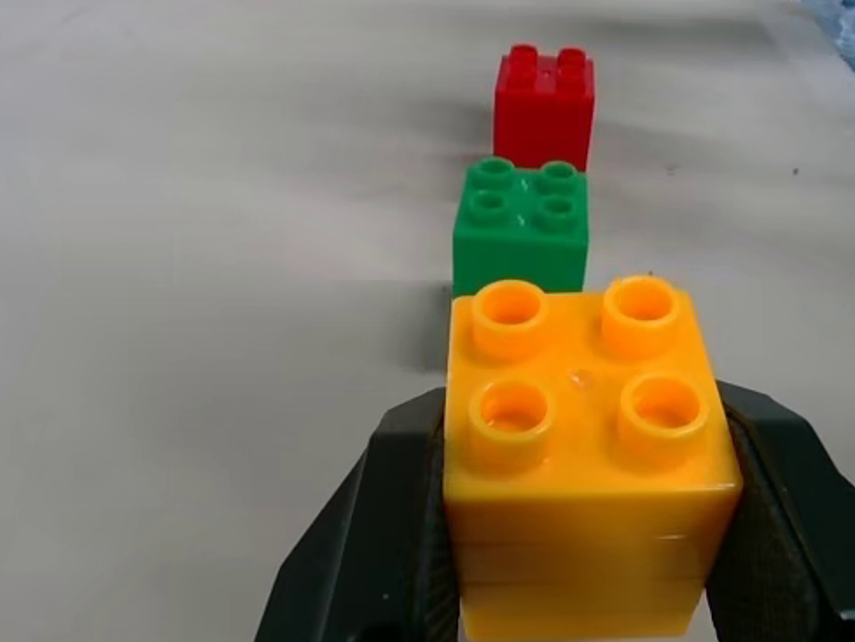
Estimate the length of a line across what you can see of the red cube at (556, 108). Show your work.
Actual size ~ 3.1 cm
Edge pixels: (496, 104), (593, 111)
Size in the image = sqrt((593 - 496)**2 + (111 - 104)**2) = 97 px
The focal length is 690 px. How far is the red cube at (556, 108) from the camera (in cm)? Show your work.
Distance from the camera = focal length * actual size / size in the image = 690 * 3.1 / 97 = 22.1 cm
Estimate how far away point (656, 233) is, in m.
0.22
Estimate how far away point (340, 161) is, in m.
0.25
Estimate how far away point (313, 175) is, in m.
0.24
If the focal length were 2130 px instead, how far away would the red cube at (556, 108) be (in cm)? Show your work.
Distance from the camera = focal length * actual size / size in the image = 2130 * 3.1 / 97 = 68.1 cm
